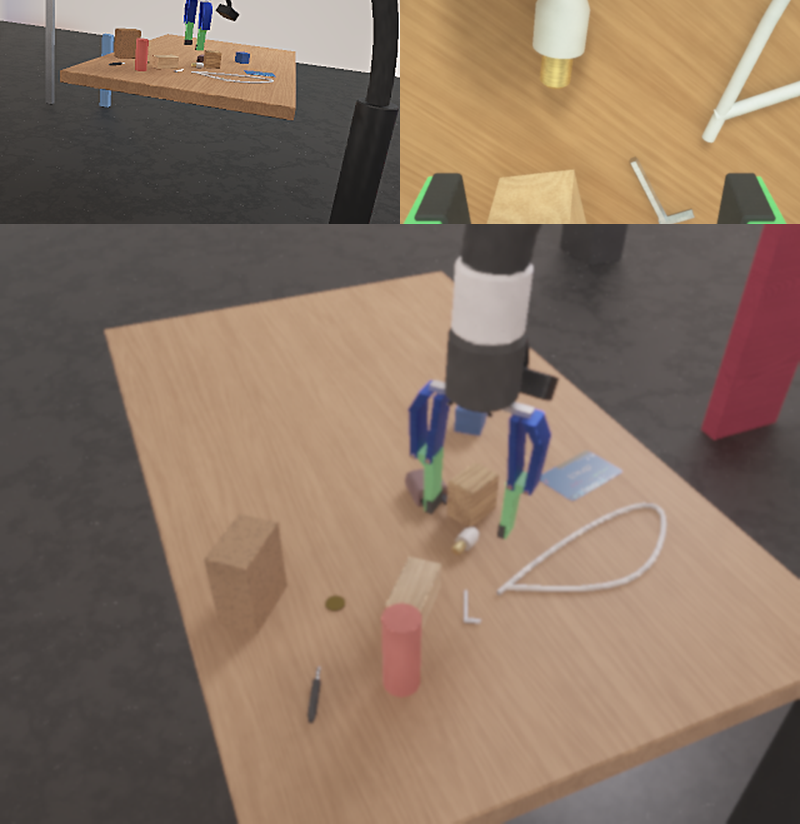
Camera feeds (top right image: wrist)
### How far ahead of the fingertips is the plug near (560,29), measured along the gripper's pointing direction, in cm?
4.4 centimetres

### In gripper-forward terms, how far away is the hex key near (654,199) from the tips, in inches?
2.3 inches

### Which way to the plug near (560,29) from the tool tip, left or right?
Left

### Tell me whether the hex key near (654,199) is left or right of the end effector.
Right

